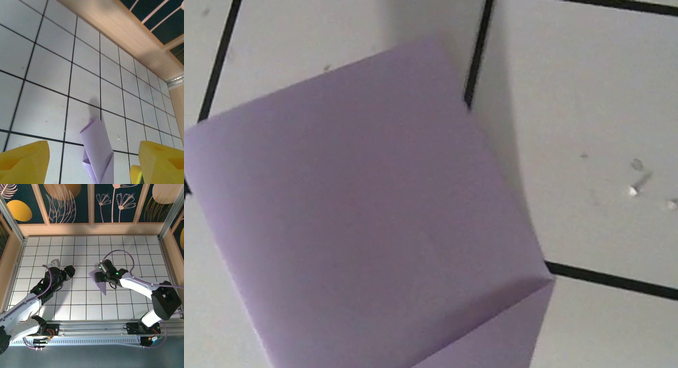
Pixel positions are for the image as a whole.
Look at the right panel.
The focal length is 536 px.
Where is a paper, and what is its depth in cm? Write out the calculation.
Location: (364, 249)
Edges: (267, 354), (540, 248)
Apparent size = √((540 - 267)² + (354 - 248)²) = 293 px
Real size ≈ 9.7 cm
Depth = focal length × real size / apparent size = 536 × 9.7 / 293 = 17.7 cm
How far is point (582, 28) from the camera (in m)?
0.19
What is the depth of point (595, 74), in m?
0.19
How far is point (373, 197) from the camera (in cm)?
18.3
